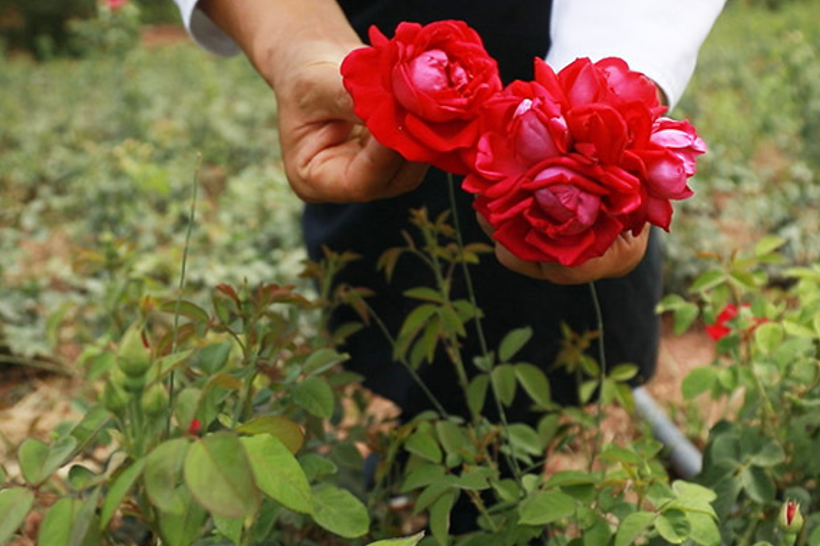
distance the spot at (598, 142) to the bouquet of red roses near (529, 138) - 1.5 inches
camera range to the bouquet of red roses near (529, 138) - 28.5 inches
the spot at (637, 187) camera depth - 28.6 inches
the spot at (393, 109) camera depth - 29.7 inches
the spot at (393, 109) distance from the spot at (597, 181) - 4.8 inches
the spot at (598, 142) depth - 28.4 inches
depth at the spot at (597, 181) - 28.6 inches
